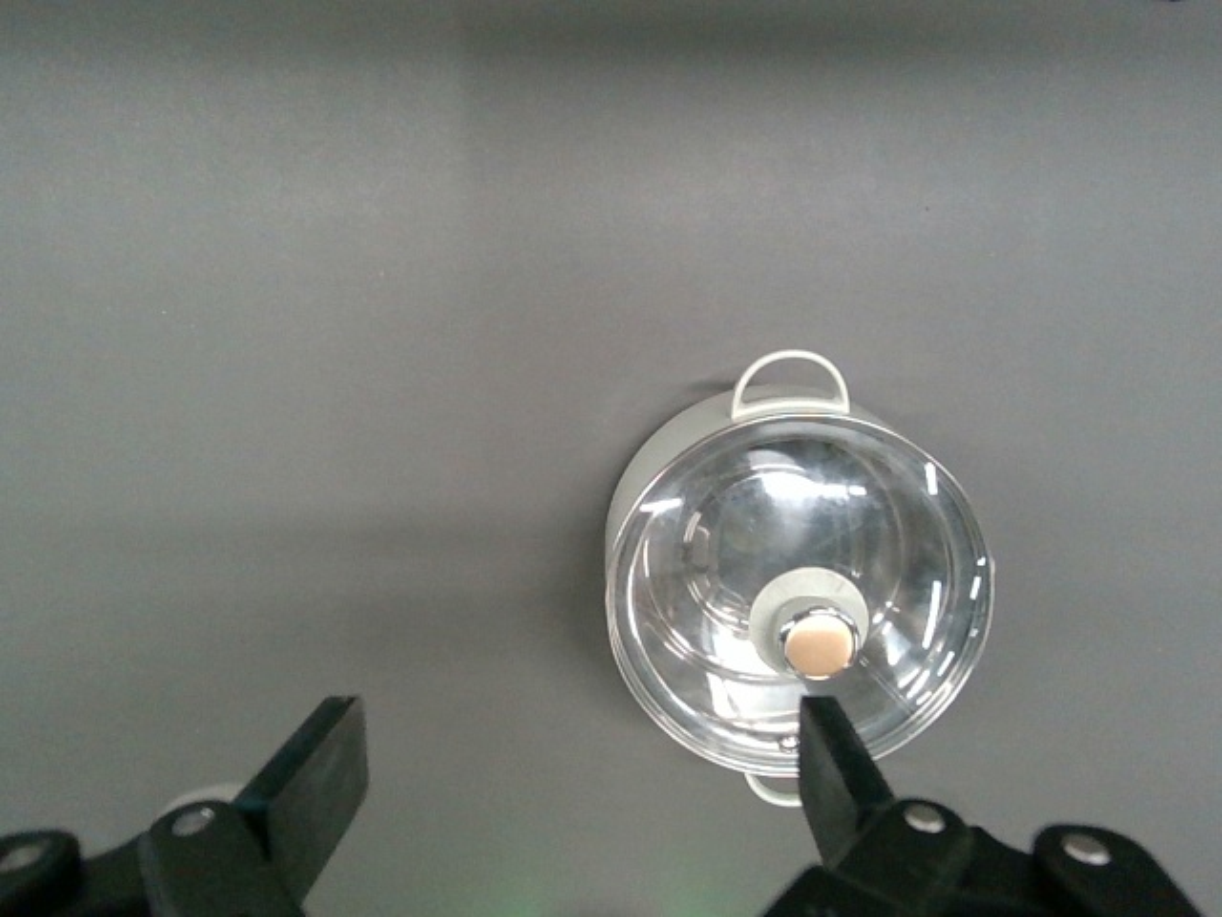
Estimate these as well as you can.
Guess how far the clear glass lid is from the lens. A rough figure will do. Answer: around 56 cm
